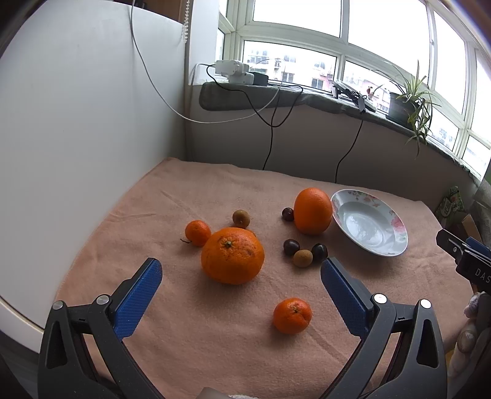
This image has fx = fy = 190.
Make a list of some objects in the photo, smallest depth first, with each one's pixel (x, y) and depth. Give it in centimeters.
1. orange fruit: [292, 315]; 15.9 cm
2. large orange mandarin: [232, 255]; 19.5 cm
3. dark purple grape: [319, 251]; 24.3 cm
4. orange fruit: [197, 232]; 24.8 cm
5. dark purple grape: [291, 246]; 25.3 cm
6. large orange mandarin: [313, 210]; 26.5 cm
7. dark purple grape: [287, 214]; 31.3 cm
8. white floral plate: [366, 219]; 32.4 cm
9. white power adapter: [237, 72]; 45.1 cm
10. black power adapter: [260, 79]; 49.4 cm

